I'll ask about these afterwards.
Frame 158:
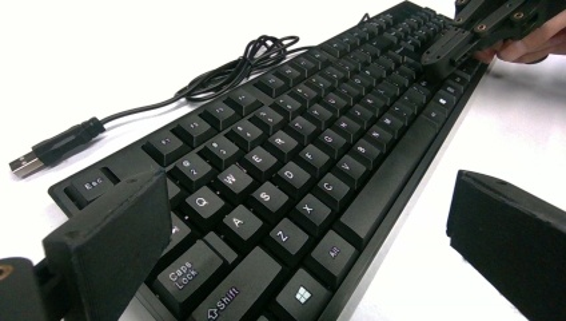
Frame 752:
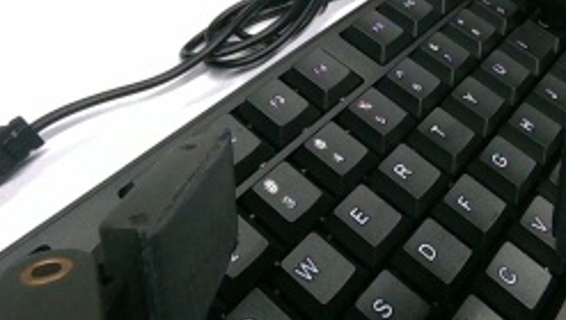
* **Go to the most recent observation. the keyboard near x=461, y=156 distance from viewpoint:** 5.4 in.
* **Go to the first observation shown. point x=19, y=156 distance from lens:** 6.1 in.
